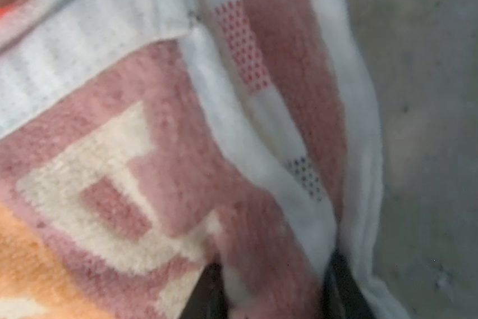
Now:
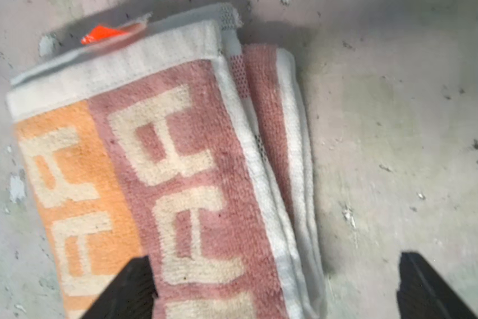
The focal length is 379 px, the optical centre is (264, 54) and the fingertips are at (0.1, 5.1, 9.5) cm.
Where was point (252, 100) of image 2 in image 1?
[277, 90]
